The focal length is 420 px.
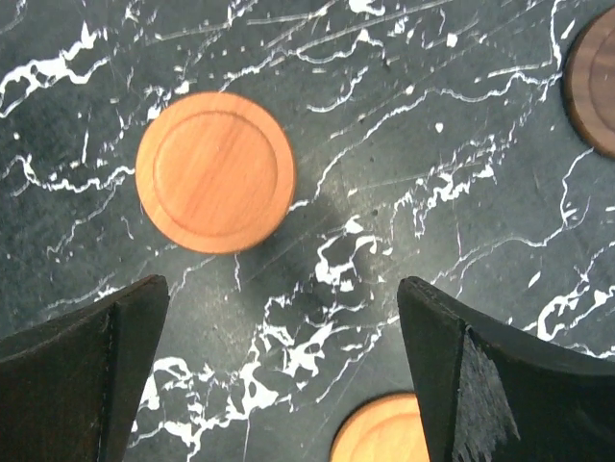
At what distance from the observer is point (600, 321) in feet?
0.785

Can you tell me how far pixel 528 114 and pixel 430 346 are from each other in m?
0.181

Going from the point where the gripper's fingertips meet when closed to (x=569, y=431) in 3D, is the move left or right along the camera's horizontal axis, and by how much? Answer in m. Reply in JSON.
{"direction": "right", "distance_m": 0.046}

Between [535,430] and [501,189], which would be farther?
[501,189]

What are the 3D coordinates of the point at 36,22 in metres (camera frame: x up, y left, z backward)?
(0.119, 0.155, -0.235)

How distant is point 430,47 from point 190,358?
224mm

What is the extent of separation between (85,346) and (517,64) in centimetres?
25.0

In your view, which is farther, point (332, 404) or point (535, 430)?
point (332, 404)

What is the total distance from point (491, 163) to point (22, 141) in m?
0.269

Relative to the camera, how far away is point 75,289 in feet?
0.789

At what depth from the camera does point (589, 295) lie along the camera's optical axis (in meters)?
0.239

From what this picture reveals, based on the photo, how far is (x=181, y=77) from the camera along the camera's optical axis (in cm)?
23.5

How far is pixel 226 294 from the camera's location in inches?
9.45

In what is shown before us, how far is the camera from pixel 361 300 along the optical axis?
9.43 inches

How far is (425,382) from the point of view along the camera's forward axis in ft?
0.386

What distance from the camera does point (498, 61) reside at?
234 mm

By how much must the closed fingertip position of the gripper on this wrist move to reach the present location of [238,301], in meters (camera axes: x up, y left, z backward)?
(-0.022, 0.030, -0.091)

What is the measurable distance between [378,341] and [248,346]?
75 mm

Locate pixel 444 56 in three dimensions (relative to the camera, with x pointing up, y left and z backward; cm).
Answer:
(9.8, -7.7, -23.4)

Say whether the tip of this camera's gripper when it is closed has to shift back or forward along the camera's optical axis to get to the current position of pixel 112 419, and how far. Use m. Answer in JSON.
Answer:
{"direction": "back", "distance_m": 0.044}

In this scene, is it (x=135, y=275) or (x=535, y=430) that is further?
(x=135, y=275)

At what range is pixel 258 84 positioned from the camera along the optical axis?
0.235m

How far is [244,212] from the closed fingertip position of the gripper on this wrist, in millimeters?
92

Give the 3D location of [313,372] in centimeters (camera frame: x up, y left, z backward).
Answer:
(-8.2, -0.4, -24.1)

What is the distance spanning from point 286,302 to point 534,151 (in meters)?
0.164
